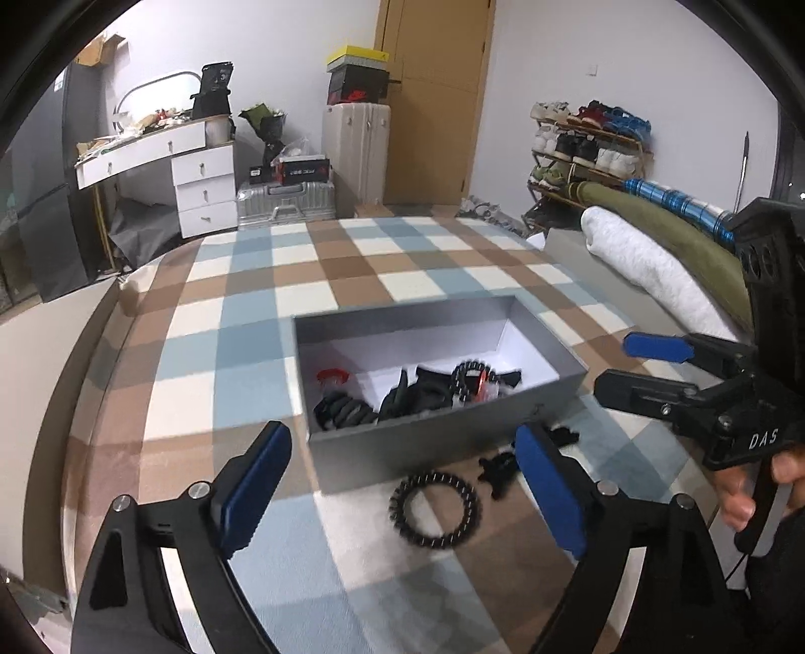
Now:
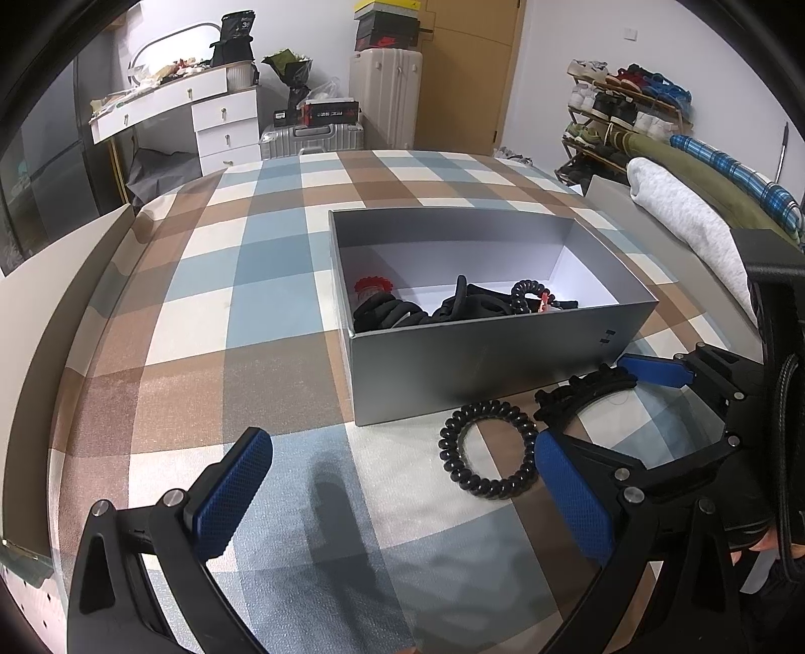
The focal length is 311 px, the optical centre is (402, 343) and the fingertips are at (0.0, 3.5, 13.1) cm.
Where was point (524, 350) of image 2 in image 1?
[463, 430]
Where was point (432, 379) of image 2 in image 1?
[380, 460]
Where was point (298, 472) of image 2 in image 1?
[275, 534]
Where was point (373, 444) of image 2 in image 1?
[336, 509]
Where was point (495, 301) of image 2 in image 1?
[436, 386]
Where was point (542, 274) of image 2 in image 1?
[488, 345]
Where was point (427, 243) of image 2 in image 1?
[381, 334]
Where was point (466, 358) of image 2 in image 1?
[408, 443]
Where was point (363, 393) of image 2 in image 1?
[323, 474]
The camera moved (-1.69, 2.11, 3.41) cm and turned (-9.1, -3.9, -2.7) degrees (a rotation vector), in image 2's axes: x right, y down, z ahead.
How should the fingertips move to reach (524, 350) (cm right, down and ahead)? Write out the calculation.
Same point in image 1: (463, 430)
Lens distortion: too large to triangulate
Depth ≈ 13.2 cm
Right of the camera ≈ 5.5 cm
Down from the camera ≈ 0.3 cm
Offset = (right, down, depth) − fingertips = (5.5, 0.3, 13.2) − (0.0, 3.5, 13.1) = (5.5, -3.2, 0.1) cm
If I closed now, would that point be between the fingertips? no
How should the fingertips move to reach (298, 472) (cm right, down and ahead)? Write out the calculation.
Same point in image 1: (275, 534)
Lens distortion: too large to triangulate
Depth ≈ 12.6 cm
Right of the camera ≈ -4.7 cm
Down from the camera ≈ 5.8 cm
Offset = (right, down, depth) − fingertips = (-4.7, 5.8, 12.6) − (0.0, 3.5, 13.1) = (-4.7, 2.3, -0.5) cm
If I closed now, would that point be between the fingertips? no
